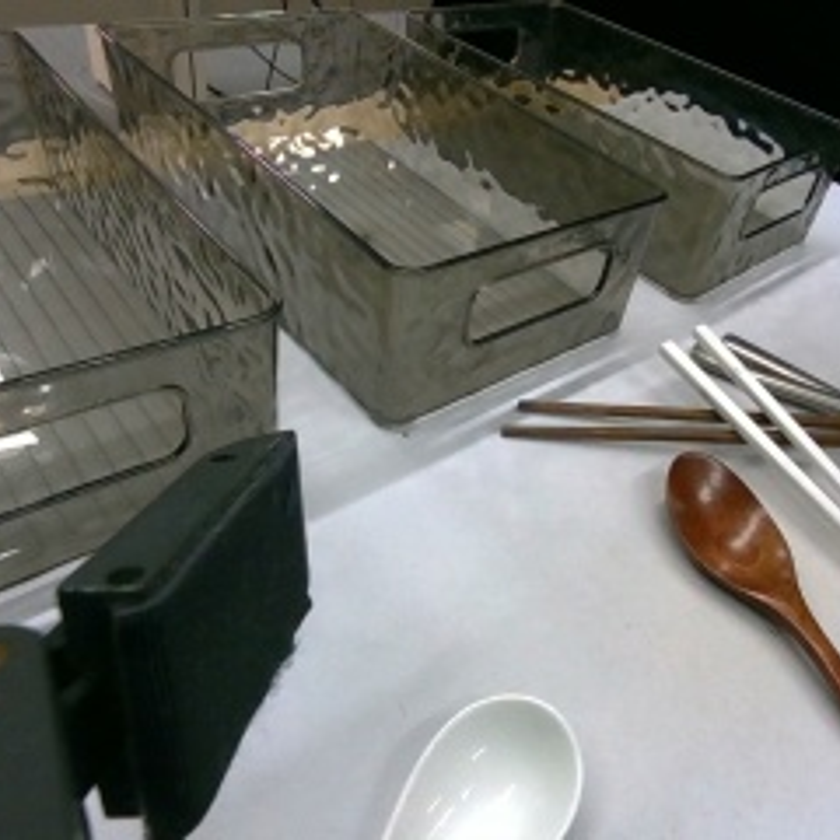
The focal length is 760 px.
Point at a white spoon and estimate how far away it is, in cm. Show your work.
Position in the image: (491, 789)
Edge pixels: (418, 766), (579, 766)
Size in pixels = 579 - 418 = 161 px
Actual size ≈ 4.3 cm
Distance = focal length · actual size / size in pixels = 760 · 4.3 / 161 = 20.3 cm
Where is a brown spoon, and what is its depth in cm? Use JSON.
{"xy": [733, 540], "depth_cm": 27.7}
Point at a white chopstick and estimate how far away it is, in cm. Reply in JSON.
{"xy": [729, 411], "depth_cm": 34.0}
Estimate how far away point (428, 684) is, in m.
0.23
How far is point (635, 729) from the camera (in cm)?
23.5
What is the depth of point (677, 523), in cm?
28.1
